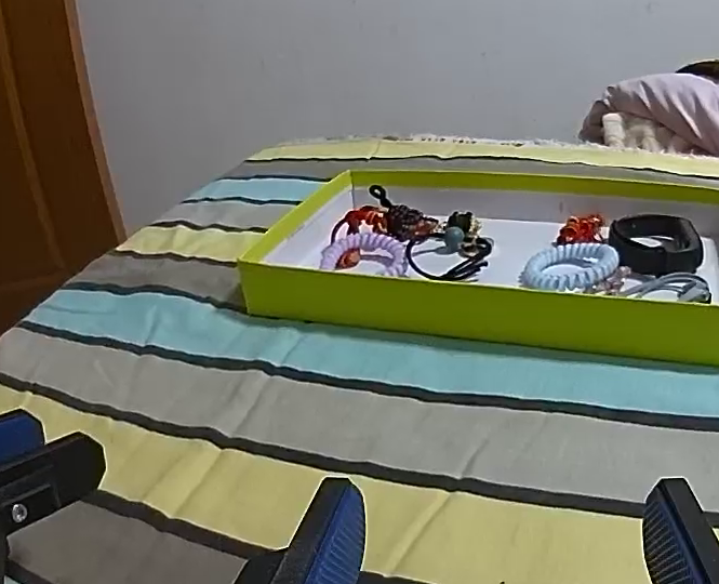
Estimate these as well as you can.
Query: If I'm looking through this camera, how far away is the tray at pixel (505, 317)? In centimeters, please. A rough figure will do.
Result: 31 cm
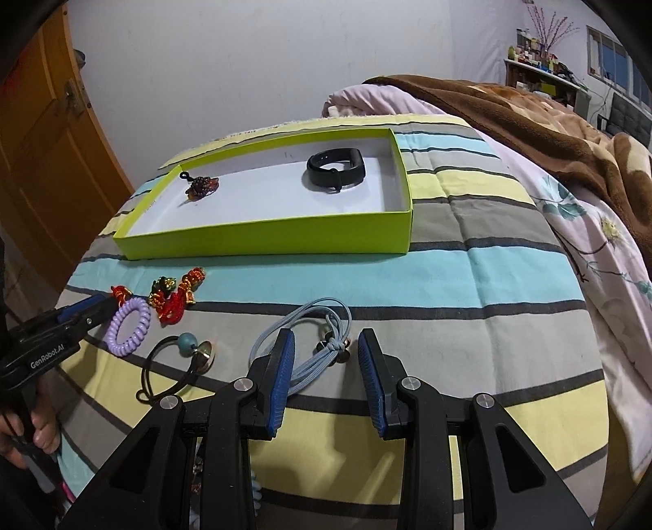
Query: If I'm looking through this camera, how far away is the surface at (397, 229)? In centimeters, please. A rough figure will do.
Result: 14 cm
